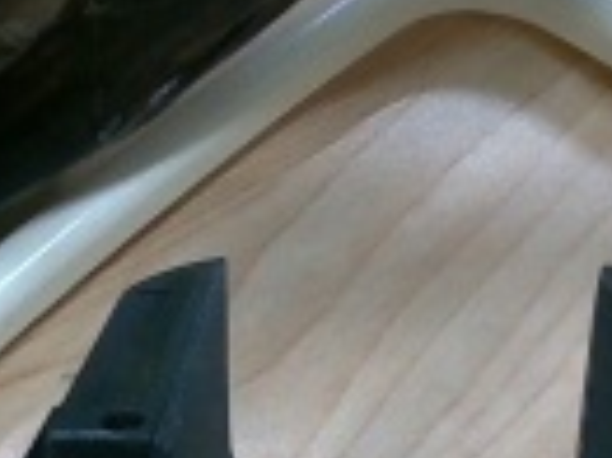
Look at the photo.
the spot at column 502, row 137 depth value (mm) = 174
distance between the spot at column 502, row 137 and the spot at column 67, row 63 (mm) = 72
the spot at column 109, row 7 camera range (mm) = 149
